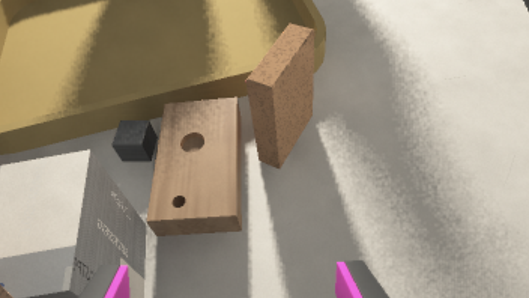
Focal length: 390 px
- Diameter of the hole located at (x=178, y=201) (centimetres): 0.7 centimeters
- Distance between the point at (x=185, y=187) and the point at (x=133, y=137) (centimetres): 5.2 centimeters
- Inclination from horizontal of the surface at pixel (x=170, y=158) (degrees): 0 degrees
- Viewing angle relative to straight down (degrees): 36 degrees
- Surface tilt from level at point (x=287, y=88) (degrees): 90 degrees
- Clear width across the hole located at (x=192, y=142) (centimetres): 1.5 centimeters
